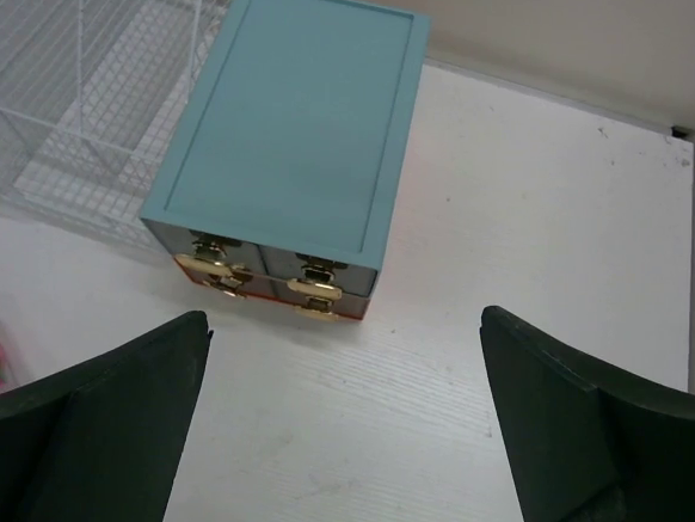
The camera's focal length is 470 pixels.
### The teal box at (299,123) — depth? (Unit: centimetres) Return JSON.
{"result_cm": 34.3}

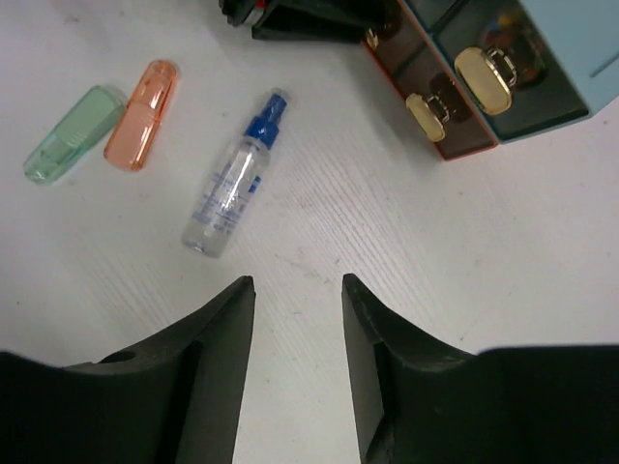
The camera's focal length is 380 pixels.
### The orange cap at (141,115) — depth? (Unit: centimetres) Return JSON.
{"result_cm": 27.4}

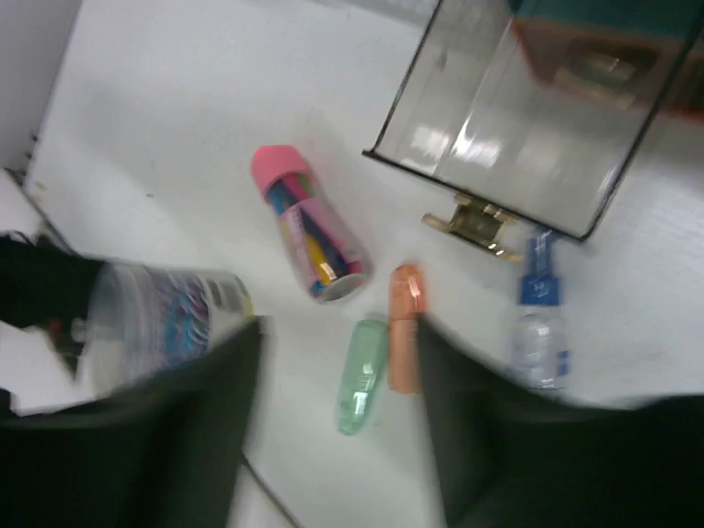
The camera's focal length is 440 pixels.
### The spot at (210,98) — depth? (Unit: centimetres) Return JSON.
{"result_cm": 42.3}

